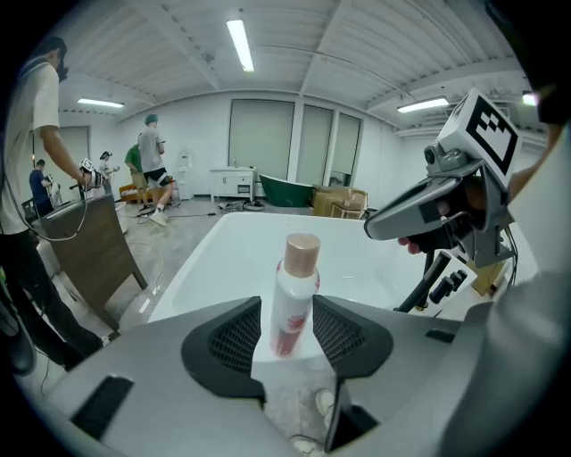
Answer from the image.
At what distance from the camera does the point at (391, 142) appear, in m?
The camera sees the point at (391, 142) at a depth of 2.875 m.
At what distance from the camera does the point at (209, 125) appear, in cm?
In this image, the depth of the point at (209, 125) is roughly 252.1 cm.
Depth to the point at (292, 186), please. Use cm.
Along the camera's viewing axis, the point at (292, 186) is 282.7 cm out.
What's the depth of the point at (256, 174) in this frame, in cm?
Measured from the camera, the point at (256, 174) is 327.7 cm away.
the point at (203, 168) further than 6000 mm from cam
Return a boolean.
false
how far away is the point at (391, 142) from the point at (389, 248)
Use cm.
The distance separating the point at (389, 248) and the point at (391, 142) is roughly 402.4 cm.
